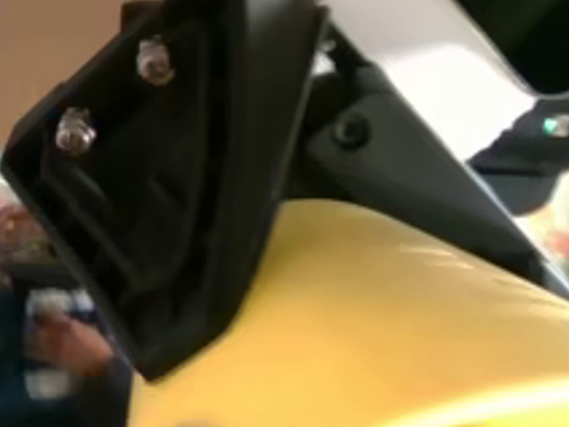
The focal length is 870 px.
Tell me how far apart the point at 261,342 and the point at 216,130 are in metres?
0.042

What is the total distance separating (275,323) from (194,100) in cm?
5.3

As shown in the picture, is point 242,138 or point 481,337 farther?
point 242,138

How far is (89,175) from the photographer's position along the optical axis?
0.156m

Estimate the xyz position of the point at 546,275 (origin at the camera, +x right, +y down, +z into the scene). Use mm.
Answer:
(50, 12, 193)

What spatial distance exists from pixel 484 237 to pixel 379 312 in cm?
10.0

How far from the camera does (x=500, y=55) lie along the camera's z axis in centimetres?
18.4

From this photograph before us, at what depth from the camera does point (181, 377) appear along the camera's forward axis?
0.111 meters

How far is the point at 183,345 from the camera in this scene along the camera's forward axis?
11.2cm

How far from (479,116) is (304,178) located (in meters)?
0.041

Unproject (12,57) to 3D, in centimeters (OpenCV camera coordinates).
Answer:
(-25.5, -14.8, 78.9)

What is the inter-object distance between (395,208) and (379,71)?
0.094 feet

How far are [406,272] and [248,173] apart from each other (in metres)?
0.026

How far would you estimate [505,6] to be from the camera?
175mm

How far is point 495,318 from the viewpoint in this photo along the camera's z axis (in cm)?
9.7

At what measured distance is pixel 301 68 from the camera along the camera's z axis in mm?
147

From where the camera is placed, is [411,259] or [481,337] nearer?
[481,337]

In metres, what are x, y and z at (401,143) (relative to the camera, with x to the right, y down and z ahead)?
(0.022, -0.014, 0.187)

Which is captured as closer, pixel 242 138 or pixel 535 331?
pixel 535 331

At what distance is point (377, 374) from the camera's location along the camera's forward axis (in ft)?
0.292

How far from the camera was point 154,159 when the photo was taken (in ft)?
0.504
